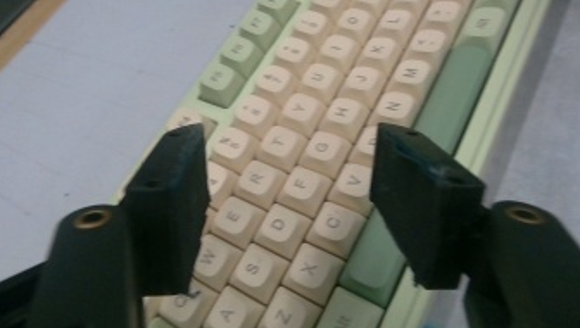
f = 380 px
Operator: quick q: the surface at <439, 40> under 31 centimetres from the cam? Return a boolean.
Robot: True
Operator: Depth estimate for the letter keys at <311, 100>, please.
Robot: 17.0 centimetres.
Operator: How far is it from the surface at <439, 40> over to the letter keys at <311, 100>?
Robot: 6.2 centimetres.
